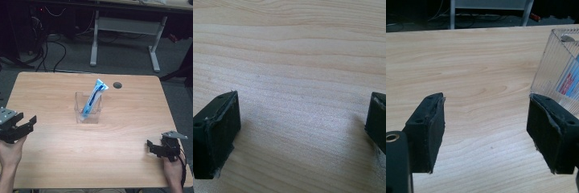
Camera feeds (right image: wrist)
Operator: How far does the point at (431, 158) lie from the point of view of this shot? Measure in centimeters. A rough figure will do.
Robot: 8 cm
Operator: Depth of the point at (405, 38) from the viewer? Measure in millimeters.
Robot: 410 mm
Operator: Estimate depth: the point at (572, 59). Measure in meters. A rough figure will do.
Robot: 0.24 m
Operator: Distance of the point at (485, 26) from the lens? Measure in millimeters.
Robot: 1899 mm
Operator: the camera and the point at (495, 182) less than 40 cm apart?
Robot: Yes
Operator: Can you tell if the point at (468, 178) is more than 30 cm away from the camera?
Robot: No
